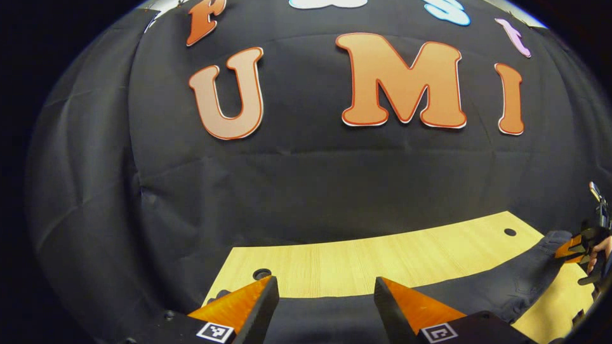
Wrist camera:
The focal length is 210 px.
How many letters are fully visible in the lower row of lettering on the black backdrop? Three letters.
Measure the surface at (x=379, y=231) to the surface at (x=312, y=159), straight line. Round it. 35 centimeters
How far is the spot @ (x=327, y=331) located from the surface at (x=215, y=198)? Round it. 57 centimeters
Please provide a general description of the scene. A black fabric backdrop decorated with colourful cut-out lettering hangs behind a pale wooden surface, part of which is covered by dark material. Orange and black gripper fingers bearing printed square markers extend into the foreground. Part of a hand and another orange and black device are visible at the right edge.
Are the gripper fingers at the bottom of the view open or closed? They are open.
